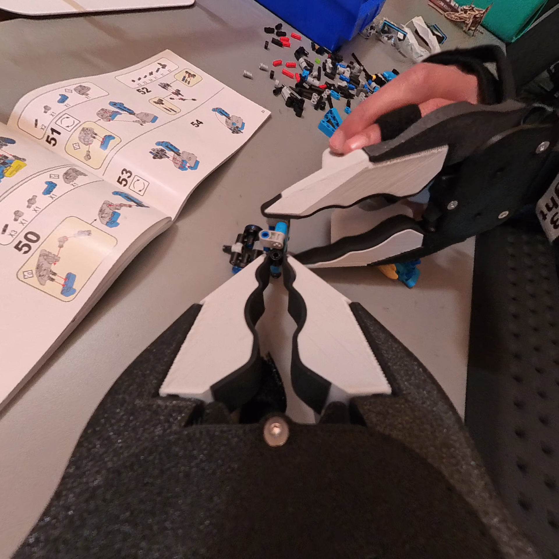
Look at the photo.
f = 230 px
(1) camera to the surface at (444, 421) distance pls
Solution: 5.7 centimetres
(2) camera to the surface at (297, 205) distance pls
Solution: 13.7 centimetres
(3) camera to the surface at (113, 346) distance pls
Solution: 13.4 centimetres
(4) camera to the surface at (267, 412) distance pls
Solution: 14.5 centimetres
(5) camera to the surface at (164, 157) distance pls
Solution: 18.1 centimetres
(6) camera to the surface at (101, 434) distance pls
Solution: 5.4 centimetres
